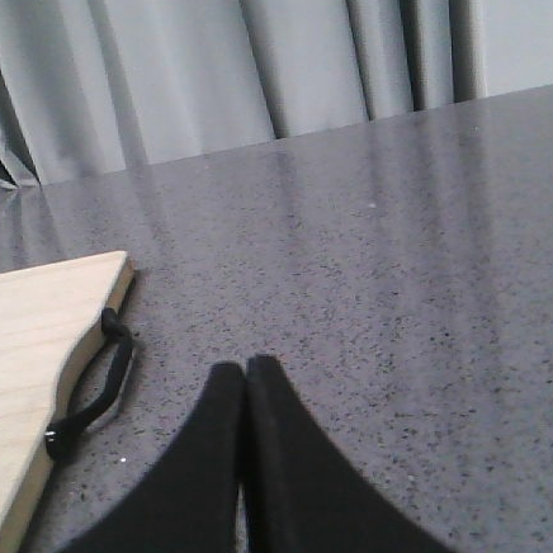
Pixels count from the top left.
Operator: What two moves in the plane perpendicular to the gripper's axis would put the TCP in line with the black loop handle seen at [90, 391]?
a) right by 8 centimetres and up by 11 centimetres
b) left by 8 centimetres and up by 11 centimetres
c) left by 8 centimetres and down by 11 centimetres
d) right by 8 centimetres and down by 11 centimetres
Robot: c)
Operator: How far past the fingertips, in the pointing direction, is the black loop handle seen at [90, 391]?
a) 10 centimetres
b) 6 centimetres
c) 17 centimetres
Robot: c)
